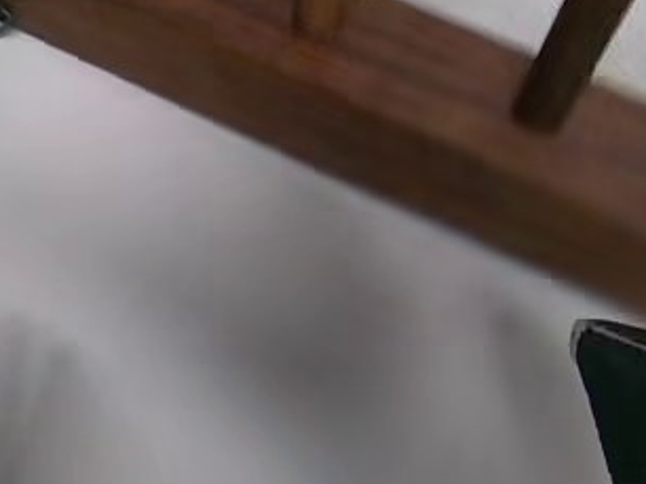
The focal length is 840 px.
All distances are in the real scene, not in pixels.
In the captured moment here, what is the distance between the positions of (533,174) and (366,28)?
3.4cm

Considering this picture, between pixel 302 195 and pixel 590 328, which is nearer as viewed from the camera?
pixel 590 328

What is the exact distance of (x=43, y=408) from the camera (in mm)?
112

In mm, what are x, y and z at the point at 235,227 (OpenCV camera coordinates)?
(-14, -2, 134)

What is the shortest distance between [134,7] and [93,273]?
1.71 inches

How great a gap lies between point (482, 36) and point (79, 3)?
0.065 meters

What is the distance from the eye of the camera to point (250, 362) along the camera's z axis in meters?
0.122

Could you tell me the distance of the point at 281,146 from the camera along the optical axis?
0.142 meters

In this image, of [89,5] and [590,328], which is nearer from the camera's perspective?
[590,328]

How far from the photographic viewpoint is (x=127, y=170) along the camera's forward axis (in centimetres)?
13.7

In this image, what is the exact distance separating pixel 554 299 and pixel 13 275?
83 millimetres

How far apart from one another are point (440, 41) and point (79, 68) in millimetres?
62

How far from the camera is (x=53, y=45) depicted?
0.148 metres

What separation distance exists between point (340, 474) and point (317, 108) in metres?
0.055

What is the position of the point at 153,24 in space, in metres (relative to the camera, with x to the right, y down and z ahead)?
(-0.028, -0.035, 0.135)

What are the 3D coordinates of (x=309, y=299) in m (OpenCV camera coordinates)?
(-0.002, 0.009, 0.129)

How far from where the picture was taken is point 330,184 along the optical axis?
0.463ft

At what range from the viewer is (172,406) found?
0.116m

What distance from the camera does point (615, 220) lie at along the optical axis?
12.1cm

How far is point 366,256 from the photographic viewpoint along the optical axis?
0.135 meters
